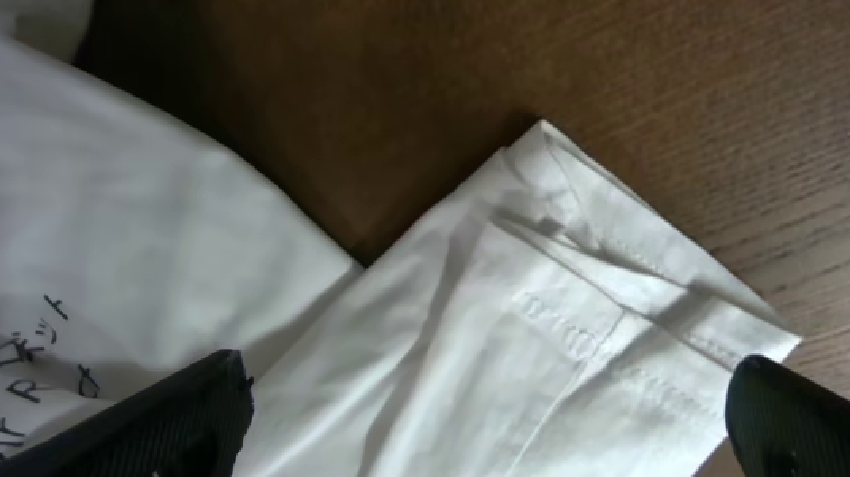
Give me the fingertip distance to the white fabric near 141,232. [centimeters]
16.9
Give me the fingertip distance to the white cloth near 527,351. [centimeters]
8.7
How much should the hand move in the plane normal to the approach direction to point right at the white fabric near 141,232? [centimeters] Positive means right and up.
[-13.4, -2.5]
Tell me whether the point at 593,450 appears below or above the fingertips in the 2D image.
below
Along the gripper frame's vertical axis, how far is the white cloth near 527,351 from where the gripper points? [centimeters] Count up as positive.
-5.3
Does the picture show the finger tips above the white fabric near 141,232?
no
